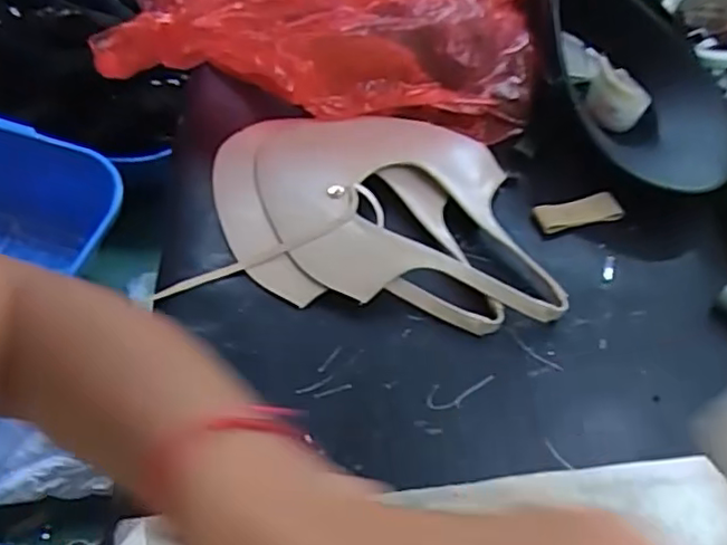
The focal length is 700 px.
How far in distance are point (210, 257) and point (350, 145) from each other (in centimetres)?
13.3

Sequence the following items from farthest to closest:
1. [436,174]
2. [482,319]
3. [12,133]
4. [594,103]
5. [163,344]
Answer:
[12,133]
[594,103]
[436,174]
[482,319]
[163,344]

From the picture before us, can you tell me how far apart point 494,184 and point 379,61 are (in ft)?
0.406

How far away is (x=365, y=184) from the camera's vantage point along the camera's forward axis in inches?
19.13

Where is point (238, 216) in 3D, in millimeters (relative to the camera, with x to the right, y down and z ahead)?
(-83, -38, 466)

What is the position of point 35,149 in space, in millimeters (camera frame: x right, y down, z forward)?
(-600, -226, 1281)

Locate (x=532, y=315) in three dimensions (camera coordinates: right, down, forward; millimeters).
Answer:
(103, 26, 427)

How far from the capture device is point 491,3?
524mm

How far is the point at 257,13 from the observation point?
0.508m

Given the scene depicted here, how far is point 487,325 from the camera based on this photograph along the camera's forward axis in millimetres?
425

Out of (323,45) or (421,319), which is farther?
(323,45)

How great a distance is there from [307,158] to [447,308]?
16.0 centimetres

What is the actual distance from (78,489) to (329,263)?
2.553 ft

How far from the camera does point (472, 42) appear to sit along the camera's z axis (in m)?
0.521

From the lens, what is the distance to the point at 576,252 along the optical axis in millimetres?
479

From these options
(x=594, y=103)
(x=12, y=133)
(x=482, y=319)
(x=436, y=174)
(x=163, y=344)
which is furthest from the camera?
(x=12, y=133)

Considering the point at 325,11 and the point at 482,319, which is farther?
the point at 325,11

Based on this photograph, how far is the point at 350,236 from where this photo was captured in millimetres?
444

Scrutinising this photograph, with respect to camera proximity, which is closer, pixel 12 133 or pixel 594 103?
pixel 594 103

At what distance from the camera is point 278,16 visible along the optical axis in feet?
1.718

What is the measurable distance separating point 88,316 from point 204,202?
8.85 inches

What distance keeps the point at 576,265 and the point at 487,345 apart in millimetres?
96

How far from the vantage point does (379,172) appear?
492 millimetres
